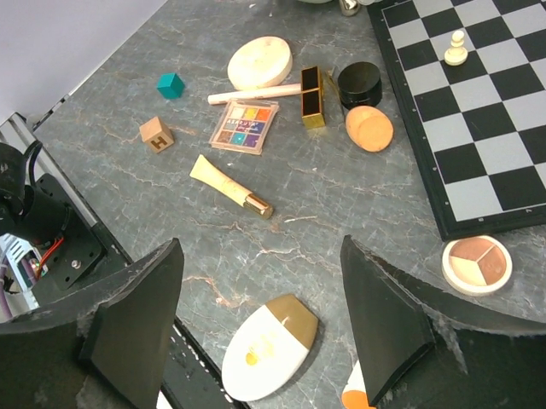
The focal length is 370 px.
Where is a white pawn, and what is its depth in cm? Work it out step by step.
Position in the image: (456, 54)
Edge pixels: (456, 31), (456, 65)
Size in the image = 65 − 31 = 34 px
True size ≈ 3.2 cm
Depth = focal length × true size ÷ size in the image = 370 × 3.2 ÷ 34 = 34.8 cm
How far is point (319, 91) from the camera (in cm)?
41.7
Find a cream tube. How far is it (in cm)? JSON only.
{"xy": [205, 172], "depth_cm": 43.5}
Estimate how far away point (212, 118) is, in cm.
48.8
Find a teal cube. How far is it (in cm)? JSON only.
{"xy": [170, 85], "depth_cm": 51.0}
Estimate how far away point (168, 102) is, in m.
0.53
